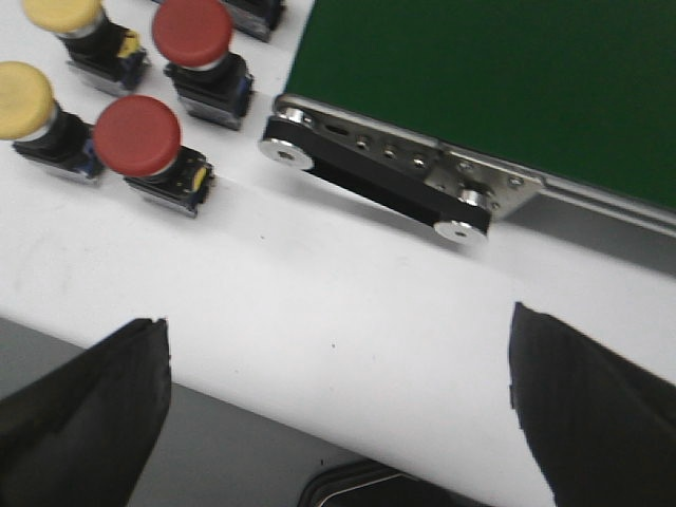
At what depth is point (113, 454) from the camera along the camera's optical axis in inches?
3.28

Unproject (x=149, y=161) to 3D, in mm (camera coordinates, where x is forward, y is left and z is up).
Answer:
(230, 84, 31)

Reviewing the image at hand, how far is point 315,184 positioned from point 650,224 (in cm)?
17.4

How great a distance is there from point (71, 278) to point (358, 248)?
160mm

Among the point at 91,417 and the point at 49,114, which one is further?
the point at 49,114

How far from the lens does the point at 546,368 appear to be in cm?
9.5

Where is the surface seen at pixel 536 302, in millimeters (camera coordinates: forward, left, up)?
(295, -112, -41)

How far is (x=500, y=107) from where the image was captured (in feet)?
0.806

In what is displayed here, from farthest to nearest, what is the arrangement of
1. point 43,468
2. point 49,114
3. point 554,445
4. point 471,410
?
1. point 471,410
2. point 49,114
3. point 554,445
4. point 43,468

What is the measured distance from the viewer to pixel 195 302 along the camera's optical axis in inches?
11.31

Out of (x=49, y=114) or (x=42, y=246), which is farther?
(x=42, y=246)

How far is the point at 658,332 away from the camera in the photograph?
0.293 m

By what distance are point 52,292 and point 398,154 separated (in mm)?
202

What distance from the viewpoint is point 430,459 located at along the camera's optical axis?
27.2 cm

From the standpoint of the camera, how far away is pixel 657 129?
0.246 metres

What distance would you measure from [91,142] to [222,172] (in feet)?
0.231

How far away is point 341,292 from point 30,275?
0.564 ft

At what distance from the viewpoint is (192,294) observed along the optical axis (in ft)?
0.947

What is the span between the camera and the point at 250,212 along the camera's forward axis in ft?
0.989

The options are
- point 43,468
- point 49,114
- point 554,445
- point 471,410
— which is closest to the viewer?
point 43,468

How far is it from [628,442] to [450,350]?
21.8 cm

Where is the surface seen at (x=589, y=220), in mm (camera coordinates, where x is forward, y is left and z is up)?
(308, -148, 6)

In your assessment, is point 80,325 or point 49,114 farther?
point 80,325
